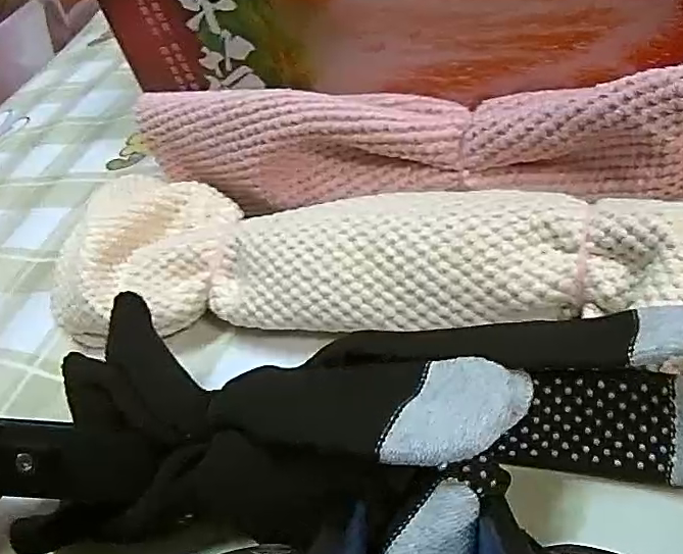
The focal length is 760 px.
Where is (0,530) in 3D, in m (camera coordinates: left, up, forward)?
(0.117, -0.082, 0.229)

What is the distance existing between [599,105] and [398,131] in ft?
0.230

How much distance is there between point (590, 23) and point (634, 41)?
0.57 inches

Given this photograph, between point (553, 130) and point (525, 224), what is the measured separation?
3.3 cm

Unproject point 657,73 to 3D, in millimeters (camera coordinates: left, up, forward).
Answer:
(-83, 56, 187)

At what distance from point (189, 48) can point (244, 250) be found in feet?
0.347

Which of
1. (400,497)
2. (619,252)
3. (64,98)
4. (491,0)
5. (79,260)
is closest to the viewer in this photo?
(400,497)

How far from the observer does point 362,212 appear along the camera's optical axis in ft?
0.751

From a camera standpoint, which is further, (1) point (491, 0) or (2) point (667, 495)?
(1) point (491, 0)

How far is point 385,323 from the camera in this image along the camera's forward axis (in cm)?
22.0

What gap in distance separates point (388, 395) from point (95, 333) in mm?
157

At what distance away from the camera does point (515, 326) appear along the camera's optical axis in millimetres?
155

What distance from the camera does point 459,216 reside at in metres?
0.213

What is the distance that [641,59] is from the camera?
215 mm

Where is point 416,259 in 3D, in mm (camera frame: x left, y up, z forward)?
(-21, 5, 214)

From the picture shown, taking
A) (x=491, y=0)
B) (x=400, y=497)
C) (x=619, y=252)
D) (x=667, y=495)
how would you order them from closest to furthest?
(x=400, y=497) < (x=667, y=495) < (x=619, y=252) < (x=491, y=0)

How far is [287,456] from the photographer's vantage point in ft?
0.499

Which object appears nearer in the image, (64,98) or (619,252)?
(619,252)

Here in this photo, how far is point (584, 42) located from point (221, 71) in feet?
0.488

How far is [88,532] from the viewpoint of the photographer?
198 mm

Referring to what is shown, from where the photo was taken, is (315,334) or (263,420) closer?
(263,420)

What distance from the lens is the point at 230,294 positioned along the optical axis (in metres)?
0.252

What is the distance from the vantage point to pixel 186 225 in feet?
0.915
